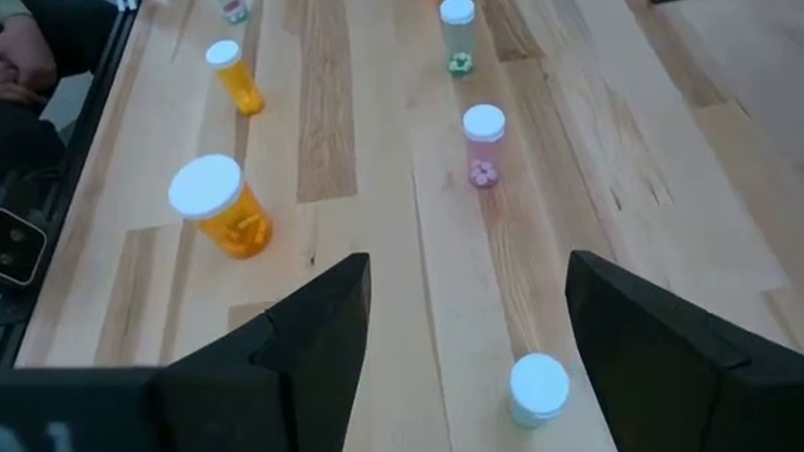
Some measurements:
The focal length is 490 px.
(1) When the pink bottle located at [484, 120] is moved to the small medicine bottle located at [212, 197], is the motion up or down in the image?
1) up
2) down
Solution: 2) down
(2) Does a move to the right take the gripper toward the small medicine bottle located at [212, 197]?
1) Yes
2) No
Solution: 2) No
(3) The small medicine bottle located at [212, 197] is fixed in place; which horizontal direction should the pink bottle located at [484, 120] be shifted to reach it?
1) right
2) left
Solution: 2) left
